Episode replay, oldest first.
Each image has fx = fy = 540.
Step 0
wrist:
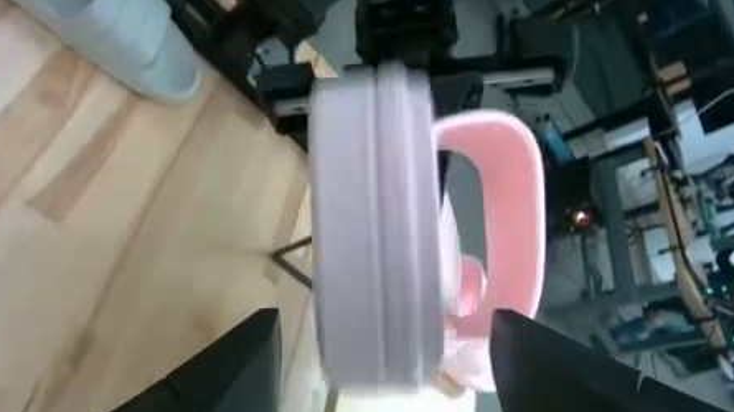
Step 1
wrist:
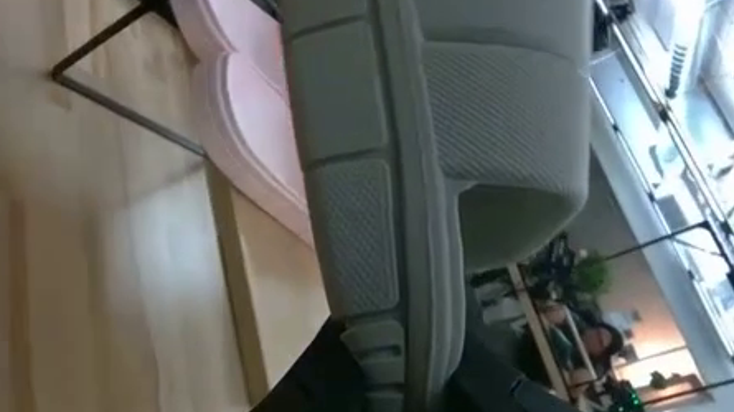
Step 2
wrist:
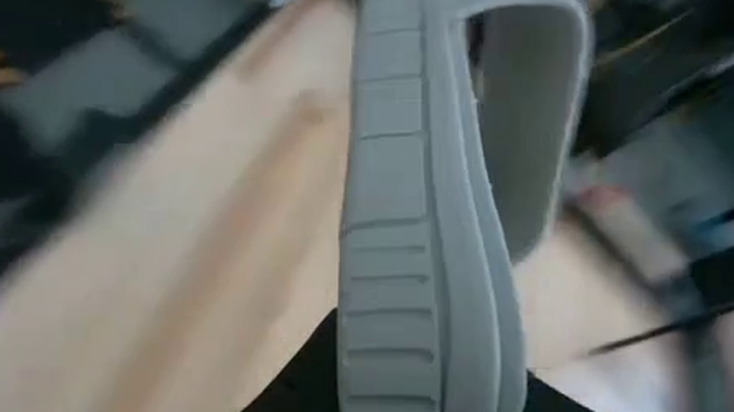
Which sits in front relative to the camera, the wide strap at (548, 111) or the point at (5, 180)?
The wide strap at (548, 111)
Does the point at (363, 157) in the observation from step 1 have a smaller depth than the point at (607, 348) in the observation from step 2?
Yes
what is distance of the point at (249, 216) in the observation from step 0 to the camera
About 0.597 metres
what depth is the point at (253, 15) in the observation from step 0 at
About 0.599 metres
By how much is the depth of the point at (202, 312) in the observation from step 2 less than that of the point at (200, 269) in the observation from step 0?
0.201 metres
